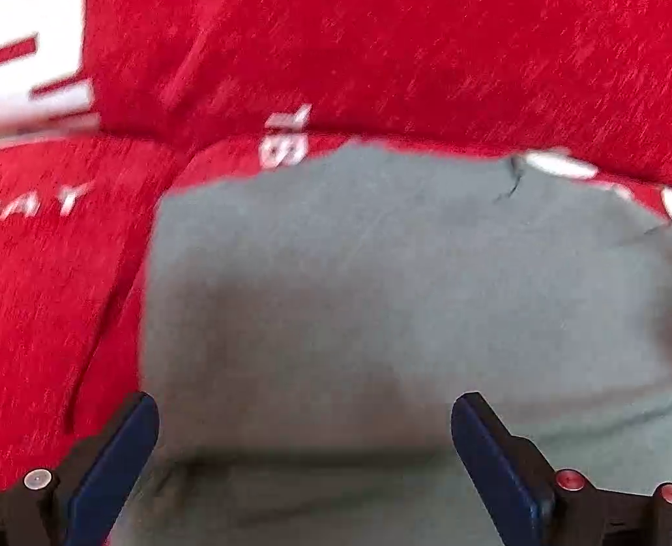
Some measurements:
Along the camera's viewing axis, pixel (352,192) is 0.276 m out.
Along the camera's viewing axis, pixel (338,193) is 0.273 m out.
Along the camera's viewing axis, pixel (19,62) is 0.246 m out.
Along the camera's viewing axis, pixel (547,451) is 0.160 m out.
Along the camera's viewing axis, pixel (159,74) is 0.291 m out.
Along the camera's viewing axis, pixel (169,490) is 0.136 m out.
